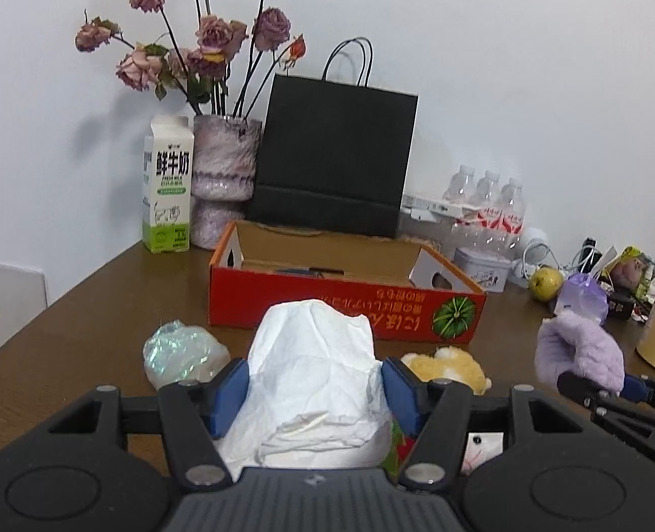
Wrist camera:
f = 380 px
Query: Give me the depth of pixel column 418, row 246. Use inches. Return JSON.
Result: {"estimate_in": 25.6}
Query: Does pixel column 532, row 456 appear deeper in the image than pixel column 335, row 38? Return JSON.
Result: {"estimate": false}
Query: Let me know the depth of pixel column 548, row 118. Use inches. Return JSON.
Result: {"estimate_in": 28.5}
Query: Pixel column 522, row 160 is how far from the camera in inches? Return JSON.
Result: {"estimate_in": 29.7}
